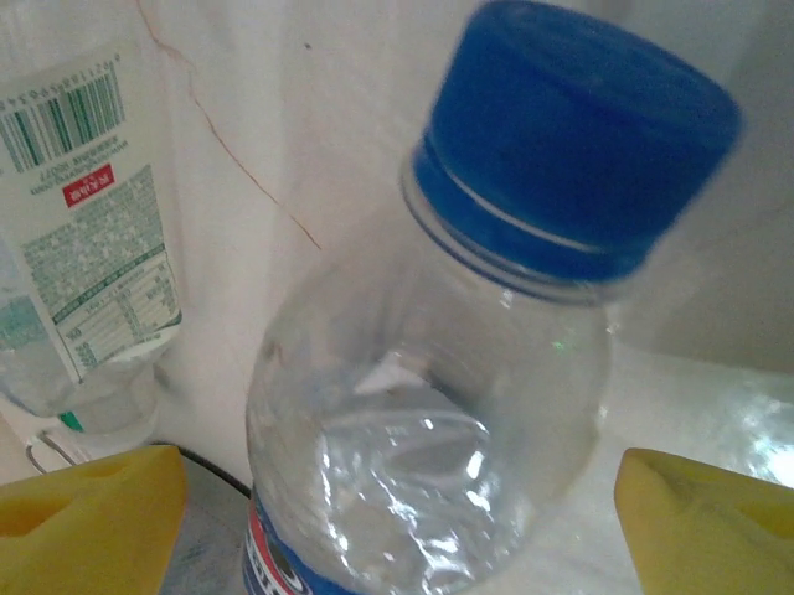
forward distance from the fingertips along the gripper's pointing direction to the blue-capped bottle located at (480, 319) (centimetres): 2.6
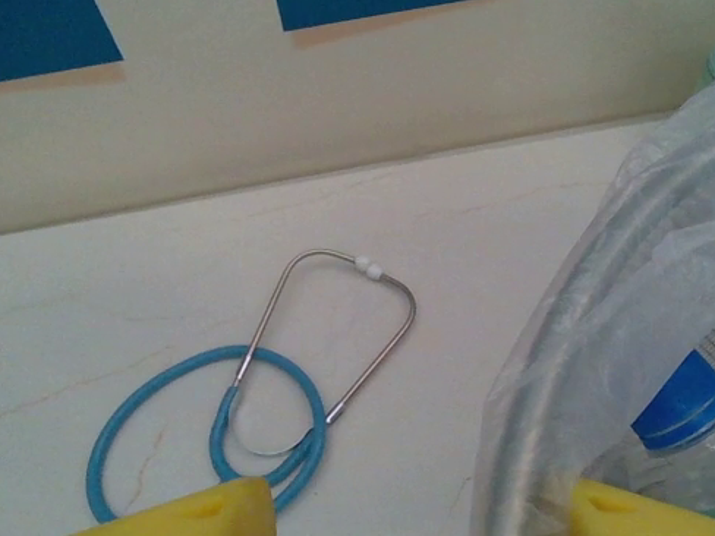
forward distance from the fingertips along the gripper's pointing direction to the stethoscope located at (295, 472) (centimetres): 21.5
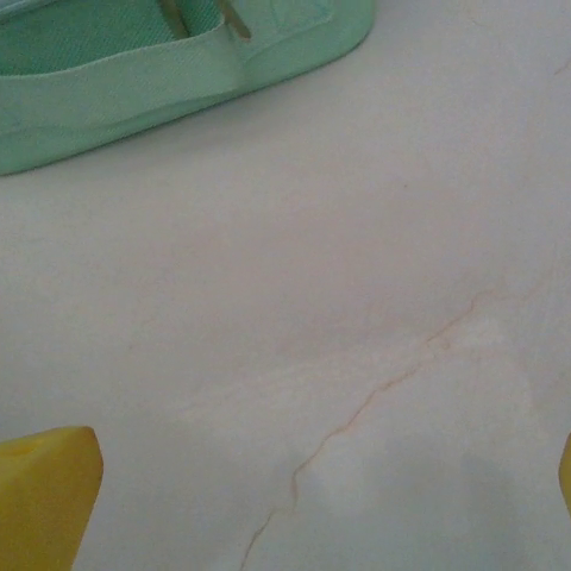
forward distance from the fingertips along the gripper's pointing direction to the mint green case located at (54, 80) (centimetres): 14.0
